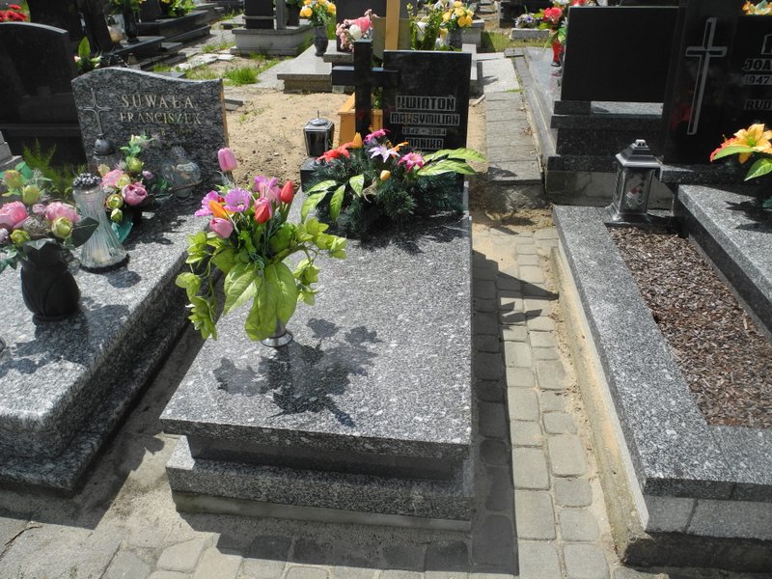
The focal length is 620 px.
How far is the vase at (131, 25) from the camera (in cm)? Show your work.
Endpoints: (127, 7), (133, 43)
Physical size ~ 38.6 cm
Size in the image = sqrt((133 - 127)**2 + (43 - 7)**2) = 36 px
Depth = focal length * physical size / size in the image = 620 * 38.6 / 36 = 664.8 cm
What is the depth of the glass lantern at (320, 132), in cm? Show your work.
Endpoints: (318, 111), (318, 157)
Physical size ~ 24.0 cm
Size in the image = 157 - 111 = 46 px
Depth = focal length * physical size / size in the image = 620 * 24.0 / 46 = 323.5 cm
